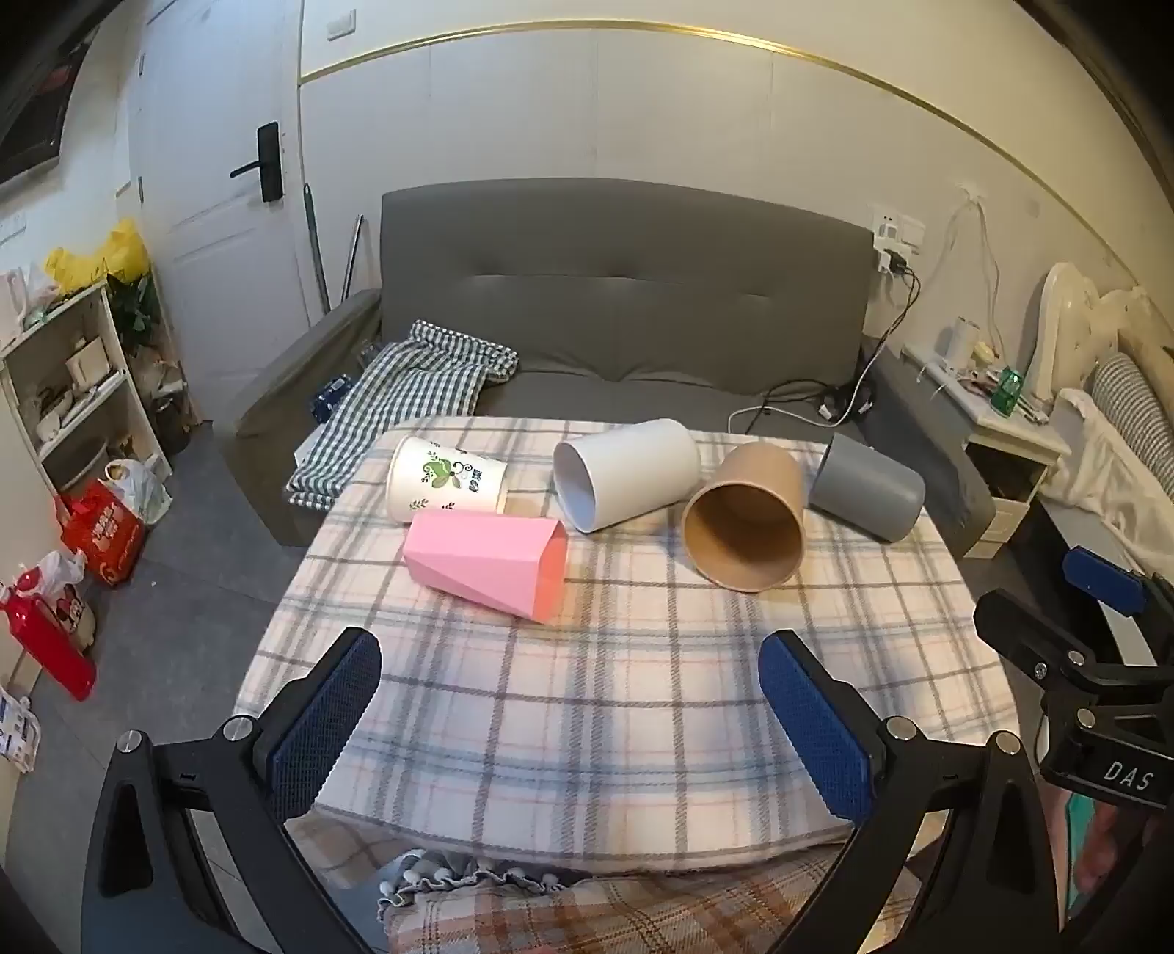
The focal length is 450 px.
If the arm swaps the places of the printed paper cup at column 448, row 481 and the brown cup at column 745, row 518, which way does the printed paper cup at column 448, row 481 travel in the image, right or left? Return JSON.
=> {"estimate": "right"}
Counting items across the picture from one side, which side, left or right, should you count from for the printed paper cup at column 448, row 481 to be counted after the grey cup at column 866, row 496? Return JSON.
=> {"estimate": "right"}
For someone behind the camera facing the same way, is the grey cup at column 866, row 496 on their left-hand side? Return JSON.
=> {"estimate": "no"}
If I tell a helper to swap the pink faceted cup at column 489, row 566 with the brown cup at column 745, row 518, in which direction would they carry the pink faceted cup at column 489, row 566 across the image, right or left? Return JSON.
=> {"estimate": "right"}
